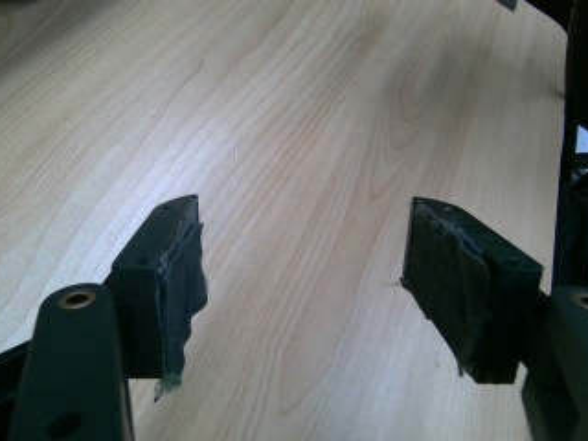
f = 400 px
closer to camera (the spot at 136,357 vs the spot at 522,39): The spot at 136,357.
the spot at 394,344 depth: 20 cm.
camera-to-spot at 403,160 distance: 26 cm.
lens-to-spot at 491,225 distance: 27 cm.
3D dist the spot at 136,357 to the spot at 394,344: 16 cm.
